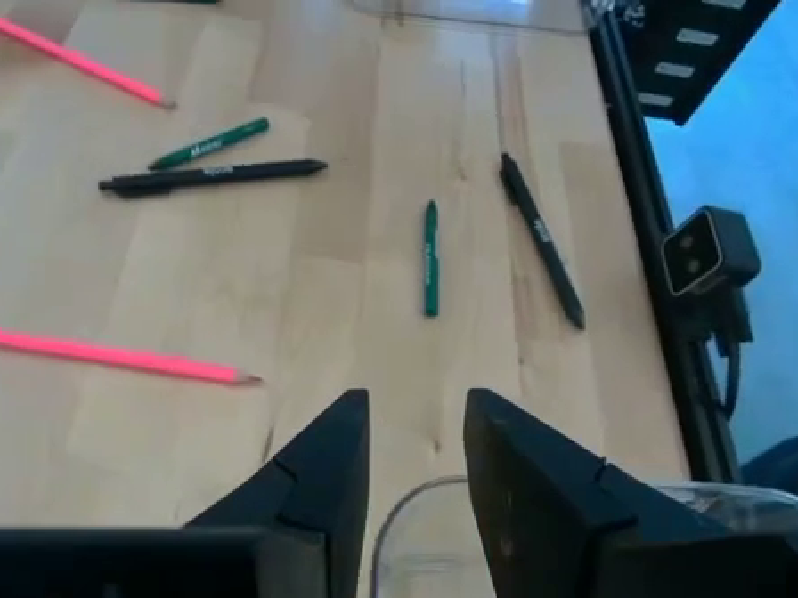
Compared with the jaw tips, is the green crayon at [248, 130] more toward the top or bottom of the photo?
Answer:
Top.
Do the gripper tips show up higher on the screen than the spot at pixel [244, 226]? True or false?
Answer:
False.
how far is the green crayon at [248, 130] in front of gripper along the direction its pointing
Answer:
0.326 meters forward.
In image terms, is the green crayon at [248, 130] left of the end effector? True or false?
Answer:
true
